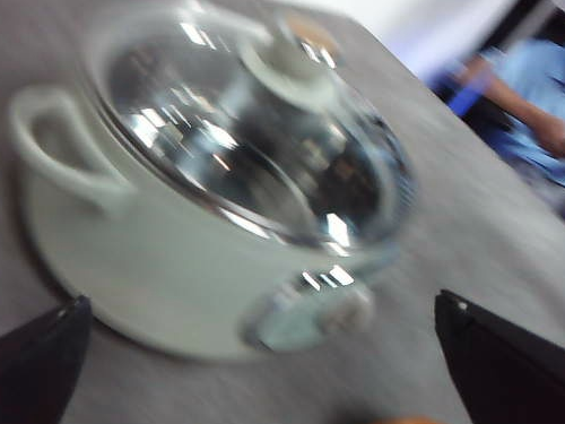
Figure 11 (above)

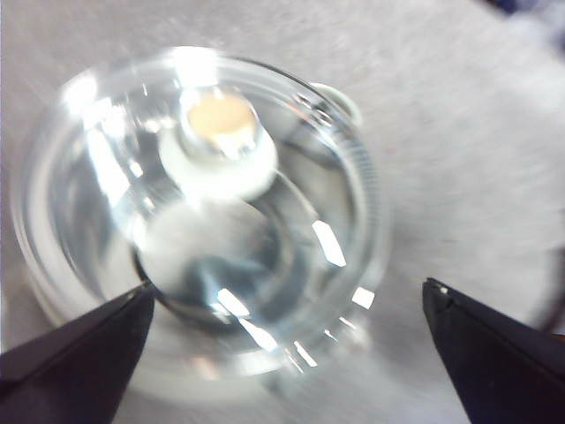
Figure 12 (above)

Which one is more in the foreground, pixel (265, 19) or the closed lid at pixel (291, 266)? The closed lid at pixel (291, 266)
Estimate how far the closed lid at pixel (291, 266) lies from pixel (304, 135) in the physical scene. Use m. Around 0.119 m
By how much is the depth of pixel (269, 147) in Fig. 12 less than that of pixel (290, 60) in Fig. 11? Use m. 0.044 m
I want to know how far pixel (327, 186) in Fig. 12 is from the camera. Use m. Around 0.357 m
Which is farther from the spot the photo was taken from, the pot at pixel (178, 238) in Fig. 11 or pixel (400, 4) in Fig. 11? Pixel (400, 4) in Fig. 11
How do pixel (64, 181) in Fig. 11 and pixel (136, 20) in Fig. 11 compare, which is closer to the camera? Pixel (64, 181) in Fig. 11
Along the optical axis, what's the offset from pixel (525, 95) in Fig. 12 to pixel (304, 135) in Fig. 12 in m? Around -0.281 m
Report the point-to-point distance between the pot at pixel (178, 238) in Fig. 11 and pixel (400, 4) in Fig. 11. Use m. Around 1.071 m
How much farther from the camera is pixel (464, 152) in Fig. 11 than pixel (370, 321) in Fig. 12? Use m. 0.489 m
